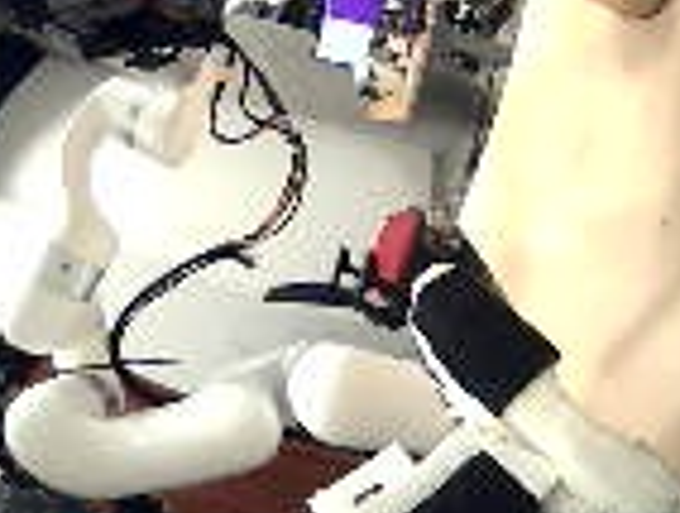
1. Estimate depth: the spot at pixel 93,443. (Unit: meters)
Close to 0.30 m.
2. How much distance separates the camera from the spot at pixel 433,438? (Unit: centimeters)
Depth: 39 cm.
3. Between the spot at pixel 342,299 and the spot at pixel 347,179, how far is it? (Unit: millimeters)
Somewhere around 1217 mm.
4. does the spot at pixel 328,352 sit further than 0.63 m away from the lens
No
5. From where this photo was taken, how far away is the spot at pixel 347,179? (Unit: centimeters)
About 287 cm.
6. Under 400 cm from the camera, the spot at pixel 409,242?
Yes
